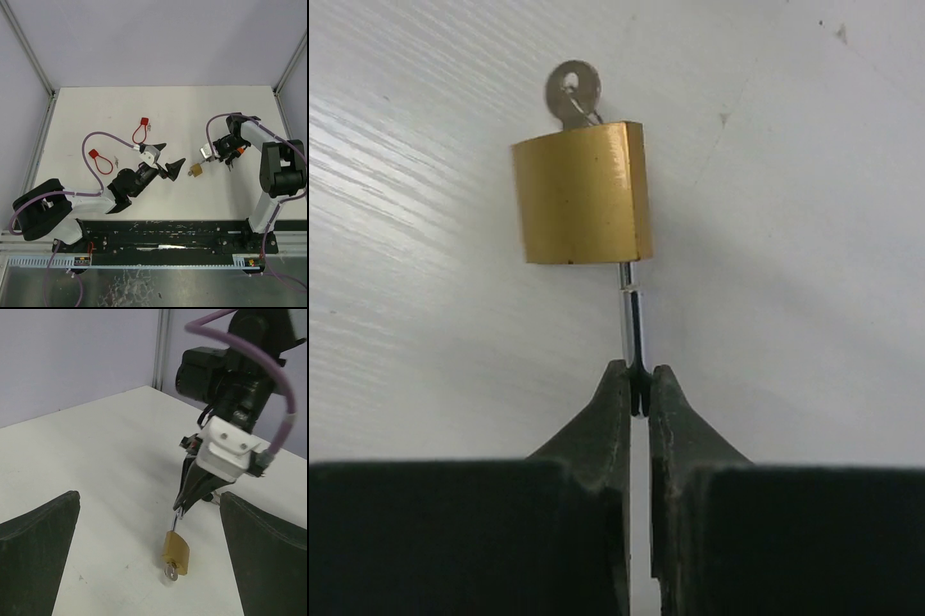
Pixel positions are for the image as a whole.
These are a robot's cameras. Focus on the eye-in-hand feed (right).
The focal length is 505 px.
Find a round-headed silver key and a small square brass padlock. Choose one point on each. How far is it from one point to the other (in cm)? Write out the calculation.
Round-headed silver key: pixel (571, 90), depth ≈ 17.2 cm
Small square brass padlock: pixel (582, 190), depth ≈ 14.6 cm
Difference in the image plane ≈ 4.2 cm
Depth difference = 17.2 - 14.6 = 2.6 cm
Distance = √(difference in the image plane² + depth difference²) = √(4.2² + 2.6²) = 4.9 cm
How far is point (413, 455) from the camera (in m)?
0.178
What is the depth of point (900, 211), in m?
0.219
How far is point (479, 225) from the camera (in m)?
0.171
